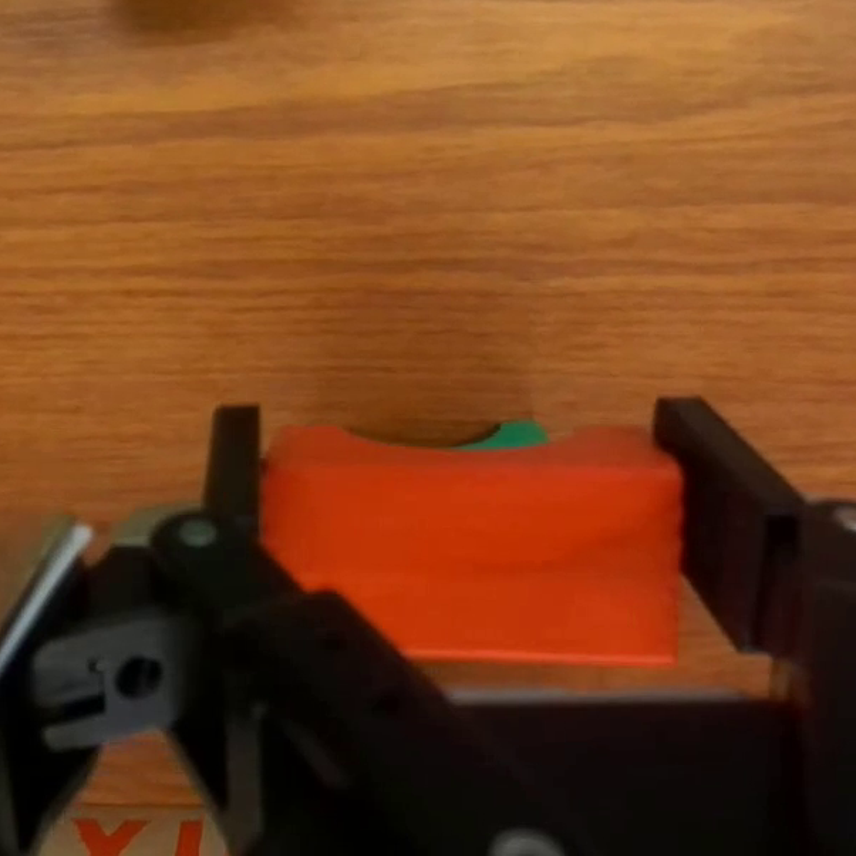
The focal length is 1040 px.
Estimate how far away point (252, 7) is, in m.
0.260
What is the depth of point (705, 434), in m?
0.149
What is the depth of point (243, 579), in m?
0.111
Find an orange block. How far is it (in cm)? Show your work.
Position in the image: (496, 552)
Endpoints: (467, 659), (472, 451)
Size in the image = √((472 - 467)² + (659 - 451)²) = 208 px
Physical size ≈ 3.1 cm
Depth = focal length · physical size / size in the image = 1040 · 3.1 / 208 = 15.5 cm
